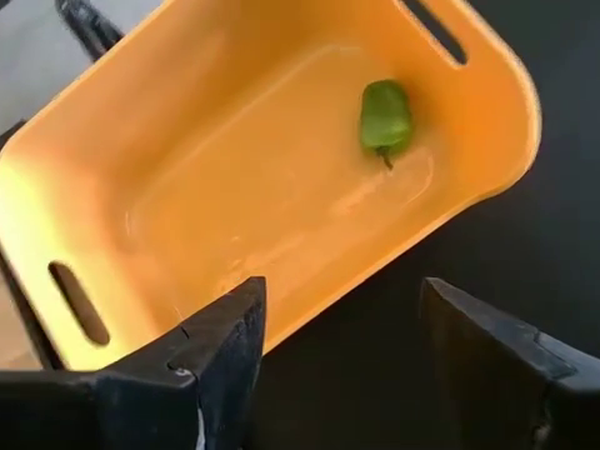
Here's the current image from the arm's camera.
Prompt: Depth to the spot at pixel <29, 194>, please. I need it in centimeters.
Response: 19.5 cm

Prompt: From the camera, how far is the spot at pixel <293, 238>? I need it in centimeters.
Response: 23.1 cm

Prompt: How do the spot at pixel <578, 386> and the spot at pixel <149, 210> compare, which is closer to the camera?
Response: the spot at pixel <578, 386>

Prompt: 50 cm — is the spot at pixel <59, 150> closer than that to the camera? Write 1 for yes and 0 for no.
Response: 1

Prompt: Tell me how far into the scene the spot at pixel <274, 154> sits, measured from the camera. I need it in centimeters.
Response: 23.9 cm

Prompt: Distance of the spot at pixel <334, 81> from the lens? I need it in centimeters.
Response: 23.4 cm

